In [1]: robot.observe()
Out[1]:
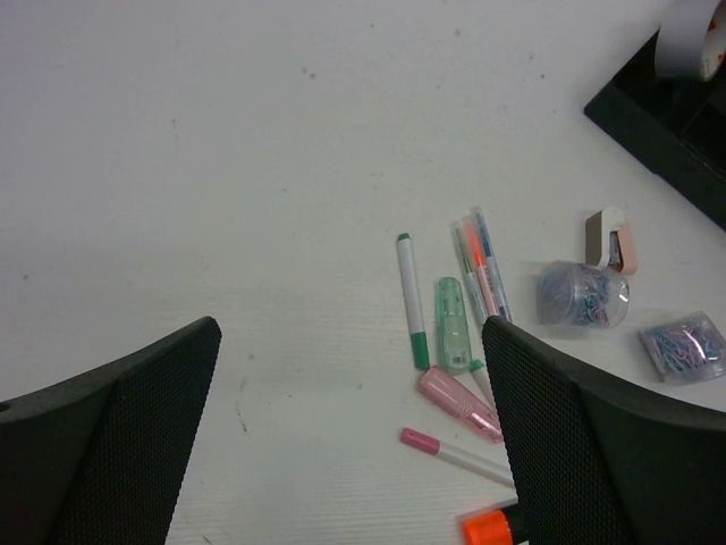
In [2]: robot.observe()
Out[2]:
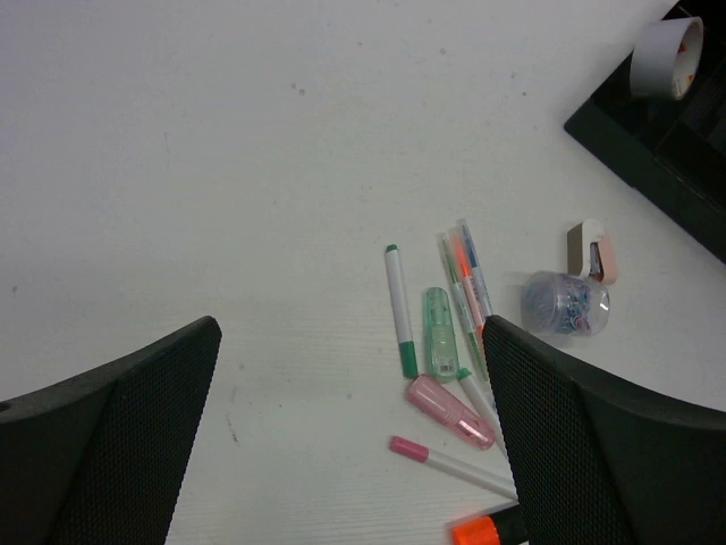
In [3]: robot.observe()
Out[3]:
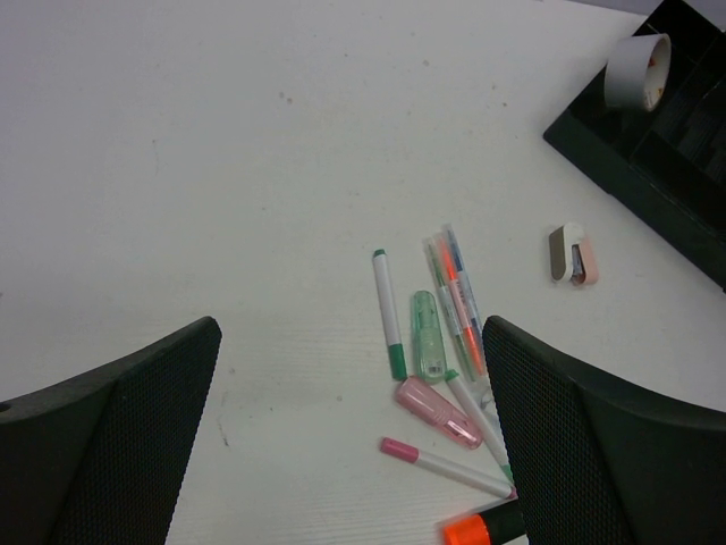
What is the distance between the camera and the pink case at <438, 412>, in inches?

Roughly 14.9 in.

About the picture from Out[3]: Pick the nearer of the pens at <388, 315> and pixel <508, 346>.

That would be pixel <508, 346>.

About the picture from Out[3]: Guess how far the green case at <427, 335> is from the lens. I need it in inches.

15.8 in from the camera.

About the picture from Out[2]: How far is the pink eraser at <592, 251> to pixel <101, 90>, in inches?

It's about 19.9 in.

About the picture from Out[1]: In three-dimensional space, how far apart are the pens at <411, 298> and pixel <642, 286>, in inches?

Approximately 9.5 in.

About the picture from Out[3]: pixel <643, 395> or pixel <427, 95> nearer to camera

Looks like pixel <643, 395>.

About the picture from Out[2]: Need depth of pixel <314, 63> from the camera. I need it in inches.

Estimated at 18.8 in.

